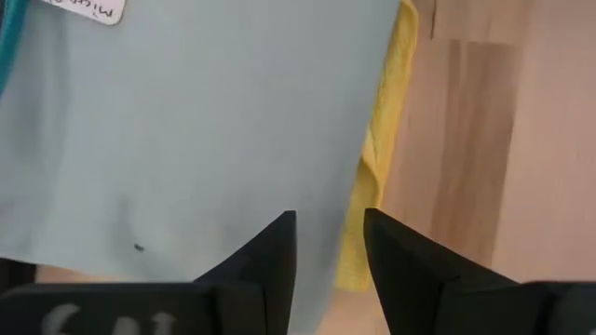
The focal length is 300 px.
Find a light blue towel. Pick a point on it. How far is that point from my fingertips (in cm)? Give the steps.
Where the fingertips would meet: pixel (328, 223), depth ~ 11.0 cm
Light blue towel: pixel (206, 121), depth ~ 14.5 cm
Ahead = object depth - fingertip depth = 14.5 - 11.0 = 3.5 cm
Right of the fingertips ~ -5.6 cm
Down from the fingertips ~ -4.3 cm
Distance = sqrt(ahead**2 + right**2 + down**2) = sqrt(3.5**2 + (-5.6)**2 + (-4.3)**2) = 7.9 cm
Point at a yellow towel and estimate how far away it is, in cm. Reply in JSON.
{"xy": [382, 159], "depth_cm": 13.2}
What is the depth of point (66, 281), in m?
0.160
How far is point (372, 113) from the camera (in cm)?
13.4
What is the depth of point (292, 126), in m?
0.140
